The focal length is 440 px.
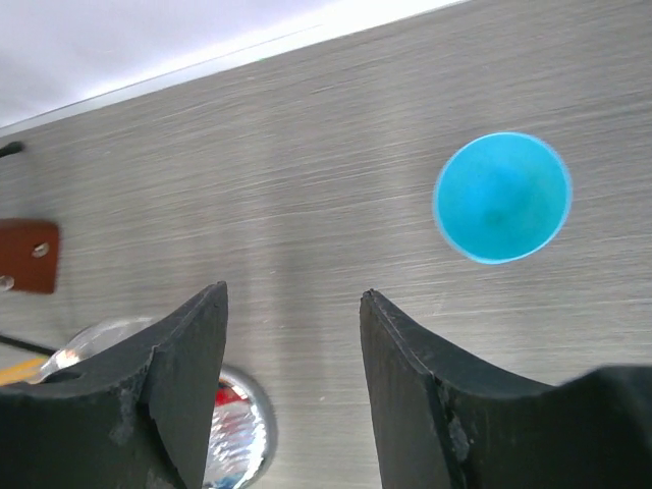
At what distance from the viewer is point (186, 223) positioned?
1.859 feet

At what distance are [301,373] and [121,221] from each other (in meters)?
0.33

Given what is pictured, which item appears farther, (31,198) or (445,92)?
(31,198)

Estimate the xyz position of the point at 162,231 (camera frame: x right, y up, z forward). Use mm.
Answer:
(-220, 17, 578)

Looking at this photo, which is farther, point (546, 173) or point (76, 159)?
point (76, 159)

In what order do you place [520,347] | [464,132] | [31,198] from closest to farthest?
[520,347], [464,132], [31,198]

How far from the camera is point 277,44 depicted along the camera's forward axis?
1.792 ft

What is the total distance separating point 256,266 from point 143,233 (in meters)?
0.18

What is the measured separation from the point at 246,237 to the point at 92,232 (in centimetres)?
25.3

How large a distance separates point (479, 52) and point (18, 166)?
0.69 meters

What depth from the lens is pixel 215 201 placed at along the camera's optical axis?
0.56 m

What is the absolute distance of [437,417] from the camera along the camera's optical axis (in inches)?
2.63

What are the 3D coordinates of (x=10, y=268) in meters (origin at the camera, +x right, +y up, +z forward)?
(-0.431, -0.033, 0.572)

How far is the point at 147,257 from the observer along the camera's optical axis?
1.912 ft

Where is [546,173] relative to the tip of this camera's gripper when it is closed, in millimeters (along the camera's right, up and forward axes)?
(159, 64, 152)

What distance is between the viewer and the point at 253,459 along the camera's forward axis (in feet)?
1.60

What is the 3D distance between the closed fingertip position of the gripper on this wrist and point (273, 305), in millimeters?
377

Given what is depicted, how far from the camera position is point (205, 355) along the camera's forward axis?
11.5 centimetres

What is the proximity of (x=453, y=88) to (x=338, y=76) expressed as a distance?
0.13 metres

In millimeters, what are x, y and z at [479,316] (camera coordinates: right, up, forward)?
(152, -72, 448)

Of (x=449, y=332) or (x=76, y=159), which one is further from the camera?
(x=76, y=159)

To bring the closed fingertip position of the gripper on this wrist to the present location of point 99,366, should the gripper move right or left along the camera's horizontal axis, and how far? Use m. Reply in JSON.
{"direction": "left", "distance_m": 0.029}

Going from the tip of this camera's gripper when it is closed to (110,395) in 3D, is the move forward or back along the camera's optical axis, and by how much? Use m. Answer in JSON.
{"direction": "back", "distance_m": 0.092}

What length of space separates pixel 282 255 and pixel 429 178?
0.611ft

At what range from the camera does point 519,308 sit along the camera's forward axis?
438 millimetres

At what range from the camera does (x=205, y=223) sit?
0.56 meters

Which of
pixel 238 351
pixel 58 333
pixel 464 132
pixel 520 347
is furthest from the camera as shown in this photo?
pixel 58 333
